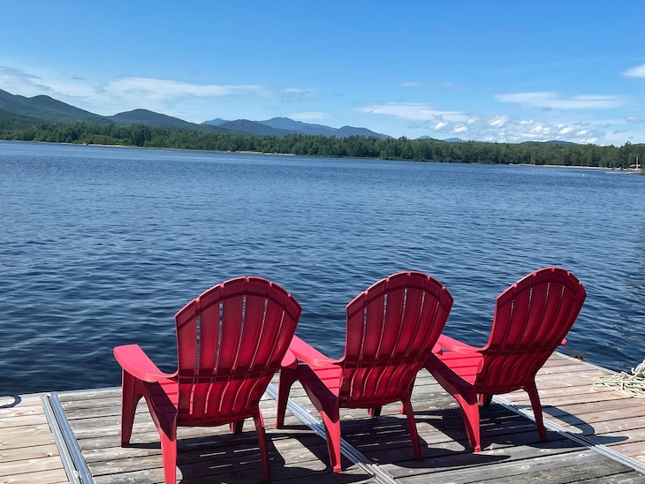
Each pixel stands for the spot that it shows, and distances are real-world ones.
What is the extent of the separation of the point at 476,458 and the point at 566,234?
25.1 metres

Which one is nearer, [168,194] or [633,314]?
[633,314]

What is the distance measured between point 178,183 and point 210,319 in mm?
47282

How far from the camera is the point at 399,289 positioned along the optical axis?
148 inches

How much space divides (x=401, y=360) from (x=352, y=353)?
0.35 m

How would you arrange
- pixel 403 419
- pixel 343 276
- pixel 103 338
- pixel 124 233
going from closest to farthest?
pixel 403 419
pixel 103 338
pixel 343 276
pixel 124 233

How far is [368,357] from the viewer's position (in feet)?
12.6

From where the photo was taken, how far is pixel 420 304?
3859 mm

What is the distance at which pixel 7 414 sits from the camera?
14.9ft

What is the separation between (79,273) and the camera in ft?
49.6

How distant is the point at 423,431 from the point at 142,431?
1876 mm

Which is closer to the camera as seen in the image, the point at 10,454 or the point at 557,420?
the point at 10,454

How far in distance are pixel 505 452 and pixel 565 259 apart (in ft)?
57.7

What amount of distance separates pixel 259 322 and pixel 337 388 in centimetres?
75

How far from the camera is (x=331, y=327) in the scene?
38.5 feet

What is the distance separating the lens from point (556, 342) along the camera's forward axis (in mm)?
4402

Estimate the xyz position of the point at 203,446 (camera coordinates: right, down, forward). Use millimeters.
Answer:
(-730, 1258, 4073)

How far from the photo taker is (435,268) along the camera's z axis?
18.1 m

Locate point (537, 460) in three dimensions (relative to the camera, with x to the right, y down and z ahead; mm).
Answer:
(1324, 1348, 4083)

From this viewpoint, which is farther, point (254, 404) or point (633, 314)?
point (633, 314)

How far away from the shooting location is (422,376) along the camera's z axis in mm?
5845

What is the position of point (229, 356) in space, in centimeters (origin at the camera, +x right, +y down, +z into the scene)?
(-49, 61, 351)

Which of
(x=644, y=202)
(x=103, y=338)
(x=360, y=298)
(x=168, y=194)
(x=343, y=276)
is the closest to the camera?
(x=360, y=298)
